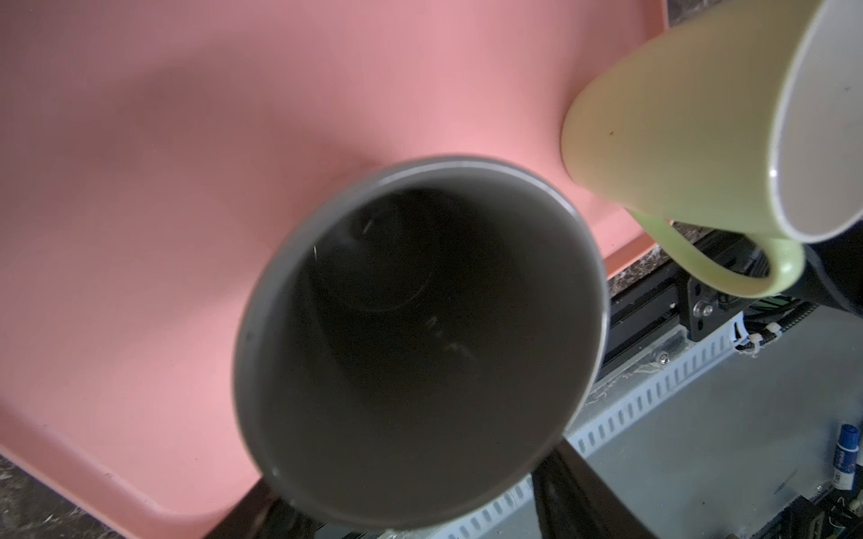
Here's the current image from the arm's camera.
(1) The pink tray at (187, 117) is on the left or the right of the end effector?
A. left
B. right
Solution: A. left
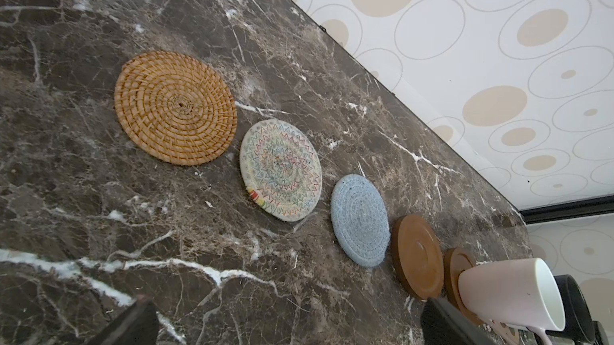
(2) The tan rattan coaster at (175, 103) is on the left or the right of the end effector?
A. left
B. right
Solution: A. left
